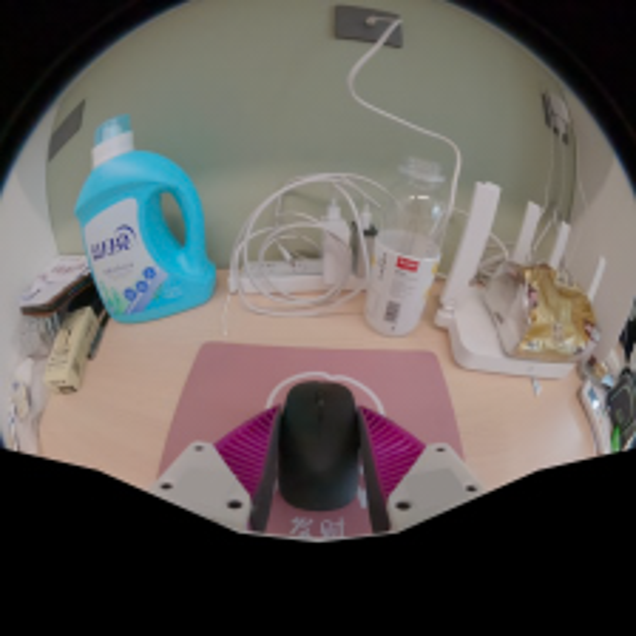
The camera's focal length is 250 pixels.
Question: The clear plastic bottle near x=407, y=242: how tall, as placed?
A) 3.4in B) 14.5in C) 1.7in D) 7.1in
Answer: D)

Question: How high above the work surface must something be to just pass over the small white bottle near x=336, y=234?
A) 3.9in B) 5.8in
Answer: A)

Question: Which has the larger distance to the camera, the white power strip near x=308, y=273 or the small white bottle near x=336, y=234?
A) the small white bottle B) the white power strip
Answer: B)

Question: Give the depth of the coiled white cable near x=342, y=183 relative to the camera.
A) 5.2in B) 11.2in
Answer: B)

